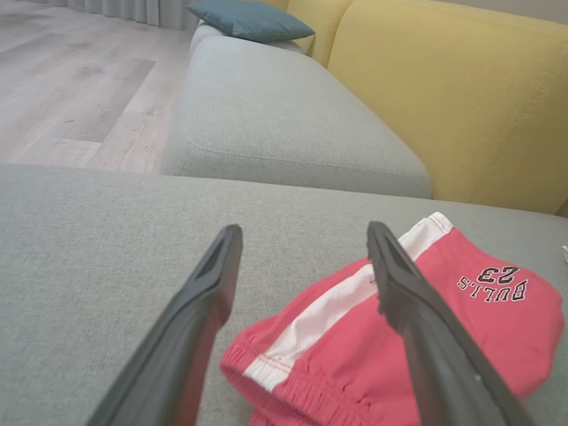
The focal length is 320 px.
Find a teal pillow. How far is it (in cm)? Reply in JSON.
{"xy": [252, 21], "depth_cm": 147.5}
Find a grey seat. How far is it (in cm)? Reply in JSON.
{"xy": [43, 255], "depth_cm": 24.9}
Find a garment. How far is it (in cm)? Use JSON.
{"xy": [316, 361], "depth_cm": 17.4}
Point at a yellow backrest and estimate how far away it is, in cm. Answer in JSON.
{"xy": [498, 88], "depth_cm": 62.4}
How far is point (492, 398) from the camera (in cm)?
5.3
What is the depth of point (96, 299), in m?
0.226
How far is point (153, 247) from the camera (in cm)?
28.0
